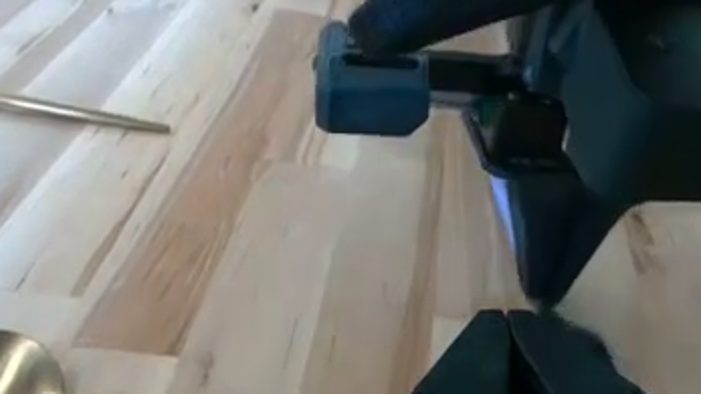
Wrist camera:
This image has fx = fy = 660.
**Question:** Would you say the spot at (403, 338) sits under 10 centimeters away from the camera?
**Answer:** nope

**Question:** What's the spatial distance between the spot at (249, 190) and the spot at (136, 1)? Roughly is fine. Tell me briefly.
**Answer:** Looks like 22 centimeters.

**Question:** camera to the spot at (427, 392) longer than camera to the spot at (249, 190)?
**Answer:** nope

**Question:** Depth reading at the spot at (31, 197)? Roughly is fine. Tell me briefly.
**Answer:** 30 centimeters.

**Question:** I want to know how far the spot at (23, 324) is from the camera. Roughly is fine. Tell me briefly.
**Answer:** Roughly 25 centimeters.

